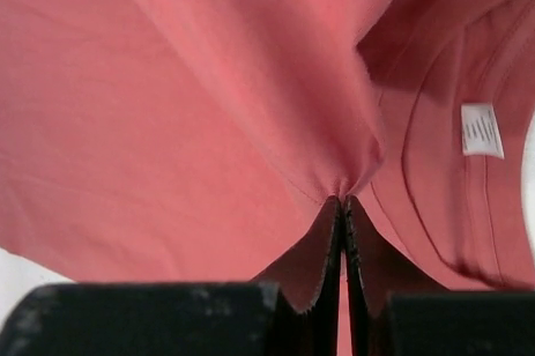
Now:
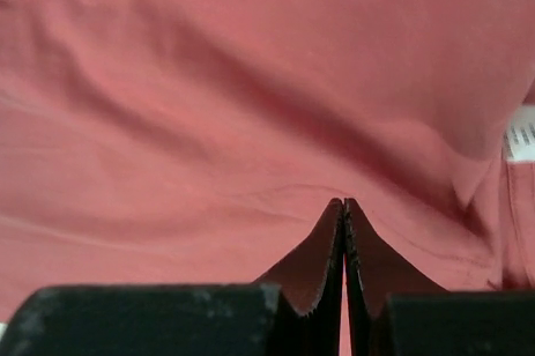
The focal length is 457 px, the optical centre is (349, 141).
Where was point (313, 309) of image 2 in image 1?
on the gripper
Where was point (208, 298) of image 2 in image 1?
on the gripper
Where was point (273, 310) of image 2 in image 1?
on the gripper
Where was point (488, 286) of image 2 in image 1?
on the gripper
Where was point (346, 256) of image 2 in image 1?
on the gripper
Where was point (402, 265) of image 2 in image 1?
on the gripper
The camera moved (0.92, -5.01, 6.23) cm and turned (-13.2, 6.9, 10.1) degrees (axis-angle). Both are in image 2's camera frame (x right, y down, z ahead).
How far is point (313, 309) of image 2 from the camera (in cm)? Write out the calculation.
Match in image 1: it moves with the camera, so can't triangulate
Depth by eye ≈ 4.2 cm
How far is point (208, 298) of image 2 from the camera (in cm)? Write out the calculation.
Match in image 1: it moves with the camera, so can't triangulate
Depth by eye ≈ 3.4 cm
